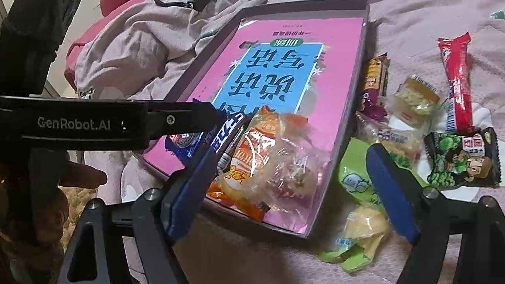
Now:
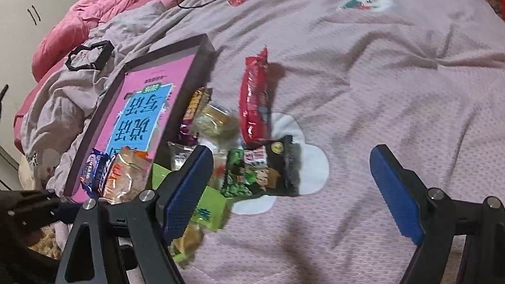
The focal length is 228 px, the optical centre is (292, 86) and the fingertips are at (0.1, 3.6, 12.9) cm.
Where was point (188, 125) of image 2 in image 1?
[375, 95]
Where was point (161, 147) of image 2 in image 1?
[351, 117]
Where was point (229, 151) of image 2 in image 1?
[428, 134]
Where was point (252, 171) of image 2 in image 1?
[465, 159]
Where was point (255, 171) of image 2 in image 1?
[468, 159]
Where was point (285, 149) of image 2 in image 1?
[492, 141]
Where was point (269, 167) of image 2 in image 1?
[486, 156]
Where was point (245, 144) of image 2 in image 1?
[453, 129]
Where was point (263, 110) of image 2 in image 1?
[470, 97]
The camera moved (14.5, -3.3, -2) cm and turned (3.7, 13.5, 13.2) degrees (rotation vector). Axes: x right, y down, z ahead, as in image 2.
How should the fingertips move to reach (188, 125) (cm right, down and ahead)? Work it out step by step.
In image 1: (375, 95)
Lens distortion: too large to triangulate
Estimated depth ≈ 23.2 cm
Right of the camera ≈ -11.5 cm
Down from the camera ≈ 4.4 cm
From the fingertips = (right, down, depth) - fingertips = (-11.5, 4.4, 23.2) - (0.1, 3.6, 12.9) = (-11.6, 0.8, 10.3) cm
Would the fingertips close on that exact spot? no
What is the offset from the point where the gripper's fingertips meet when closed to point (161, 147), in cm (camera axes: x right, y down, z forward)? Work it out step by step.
In image 1: (351, 117)
Lens distortion: too large to triangulate
Estimated depth ≈ 20.1 cm
Right of the camera ≈ -13.6 cm
Down from the camera ≈ 6.3 cm
From the fingertips = (right, down, depth) - fingertips = (-13.6, 6.3, 20.1) - (0.1, 3.6, 12.9) = (-13.7, 2.7, 7.2) cm
Would the fingertips close on that exact spot? no
